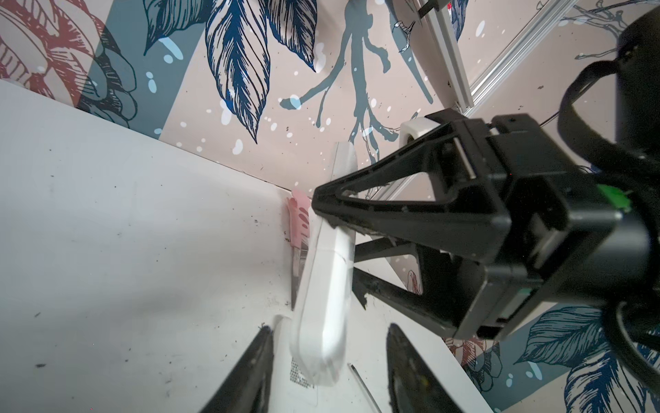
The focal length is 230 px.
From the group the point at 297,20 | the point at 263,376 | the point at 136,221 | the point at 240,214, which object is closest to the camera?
the point at 263,376

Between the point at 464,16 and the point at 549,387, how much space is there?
70.1 centimetres

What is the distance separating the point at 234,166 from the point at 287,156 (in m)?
0.110

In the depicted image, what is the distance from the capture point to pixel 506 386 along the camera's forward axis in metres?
0.471

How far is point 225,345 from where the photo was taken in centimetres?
19.1

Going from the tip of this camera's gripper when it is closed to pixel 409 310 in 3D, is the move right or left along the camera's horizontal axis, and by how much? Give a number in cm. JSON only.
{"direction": "right", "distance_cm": 4.8}

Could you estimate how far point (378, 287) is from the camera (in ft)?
0.467

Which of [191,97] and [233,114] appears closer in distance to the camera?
[191,97]

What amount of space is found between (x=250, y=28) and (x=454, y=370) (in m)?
0.639

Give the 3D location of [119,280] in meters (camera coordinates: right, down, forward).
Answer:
(-0.156, 0.055, 0.173)

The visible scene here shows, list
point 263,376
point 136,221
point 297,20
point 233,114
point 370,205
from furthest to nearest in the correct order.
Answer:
point 233,114 → point 297,20 → point 136,221 → point 370,205 → point 263,376

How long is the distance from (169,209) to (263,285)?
0.128 metres

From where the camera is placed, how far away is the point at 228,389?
0.064 meters

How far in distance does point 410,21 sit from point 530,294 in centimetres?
50.0

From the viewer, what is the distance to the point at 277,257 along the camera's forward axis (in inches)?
12.50

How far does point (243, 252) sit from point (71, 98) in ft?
0.903

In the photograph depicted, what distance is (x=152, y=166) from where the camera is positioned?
0.279 meters

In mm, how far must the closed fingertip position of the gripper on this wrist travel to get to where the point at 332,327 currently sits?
12

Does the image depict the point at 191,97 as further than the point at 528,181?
Yes

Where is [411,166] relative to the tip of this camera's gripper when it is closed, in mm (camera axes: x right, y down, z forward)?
(44, -68, 26)

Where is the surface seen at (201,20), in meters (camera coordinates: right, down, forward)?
(-0.167, -0.222, 0.305)

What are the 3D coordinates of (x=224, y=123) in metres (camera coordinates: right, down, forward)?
(-0.176, -0.124, 0.395)

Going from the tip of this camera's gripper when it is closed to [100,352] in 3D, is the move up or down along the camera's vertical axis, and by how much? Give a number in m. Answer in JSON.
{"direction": "down", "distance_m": 0.034}

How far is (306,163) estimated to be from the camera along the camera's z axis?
53.4 centimetres

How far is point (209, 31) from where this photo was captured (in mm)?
314

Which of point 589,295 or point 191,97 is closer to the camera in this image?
point 589,295

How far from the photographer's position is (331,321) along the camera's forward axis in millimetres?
86
